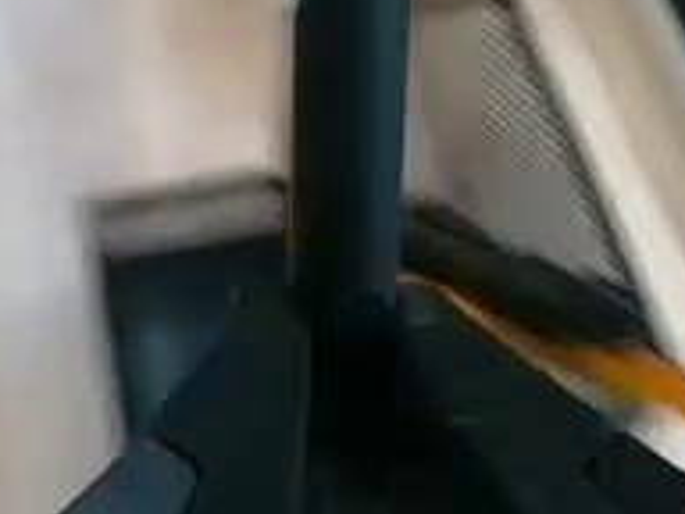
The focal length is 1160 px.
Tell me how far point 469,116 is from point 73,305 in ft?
0.436

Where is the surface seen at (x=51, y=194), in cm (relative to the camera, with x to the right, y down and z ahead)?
(-8.6, -1.9, 33.7)

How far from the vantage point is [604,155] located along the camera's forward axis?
0.361m

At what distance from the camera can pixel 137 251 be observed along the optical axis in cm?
32.5

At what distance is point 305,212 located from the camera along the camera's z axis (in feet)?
0.324

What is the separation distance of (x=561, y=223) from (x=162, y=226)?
5.28 inches

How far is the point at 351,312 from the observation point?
101 millimetres

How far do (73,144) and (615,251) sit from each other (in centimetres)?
17.9

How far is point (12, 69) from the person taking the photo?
14.03 inches

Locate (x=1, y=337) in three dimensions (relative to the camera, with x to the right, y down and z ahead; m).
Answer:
(-0.094, 0.022, 0.314)

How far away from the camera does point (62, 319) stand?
31.9 centimetres

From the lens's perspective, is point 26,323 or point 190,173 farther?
point 190,173

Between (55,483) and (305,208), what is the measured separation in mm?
220

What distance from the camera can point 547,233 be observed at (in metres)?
0.234

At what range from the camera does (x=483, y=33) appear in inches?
10.17

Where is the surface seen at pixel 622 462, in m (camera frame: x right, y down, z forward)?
(0.017, 0.012, 0.073)

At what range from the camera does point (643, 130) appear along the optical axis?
1.209 ft

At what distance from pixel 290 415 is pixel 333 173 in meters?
0.026
